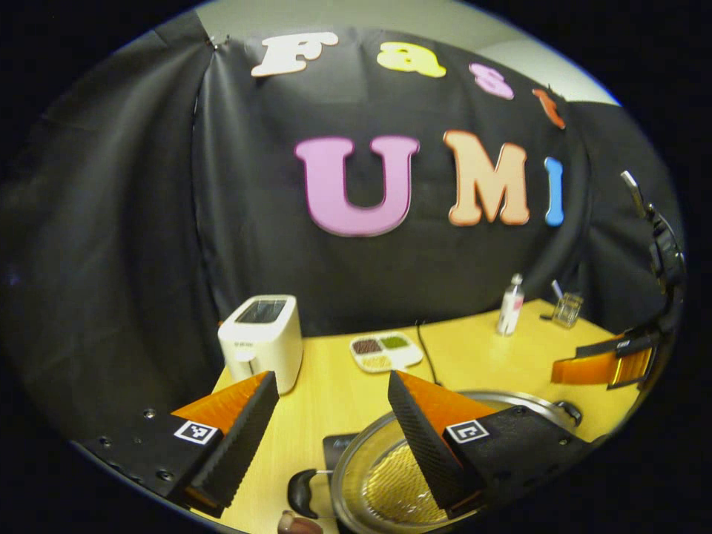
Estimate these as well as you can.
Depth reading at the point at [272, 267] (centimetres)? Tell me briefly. The camera depth at the point at [272, 267] is 61.9 centimeters.
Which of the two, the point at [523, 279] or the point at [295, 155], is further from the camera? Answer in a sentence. Of the point at [523, 279] and the point at [295, 155], the camera is farther from the point at [523, 279].
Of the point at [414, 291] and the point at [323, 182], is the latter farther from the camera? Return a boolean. false
